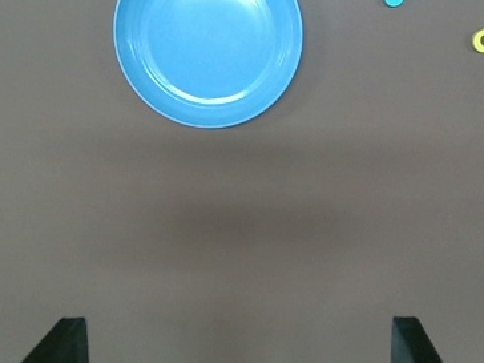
To point directly at the blue plate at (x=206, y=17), which way does the arm need to shift in the wrist camera view, upward or downward? up
Determine the left-right offset of the blue plate from the fingertips. (in centimeters) Leave out the unit. Positive means left. 6.2
If the end effector travels 20 centimetres straight along where it's pointed, does it stop short of the blue plate? yes
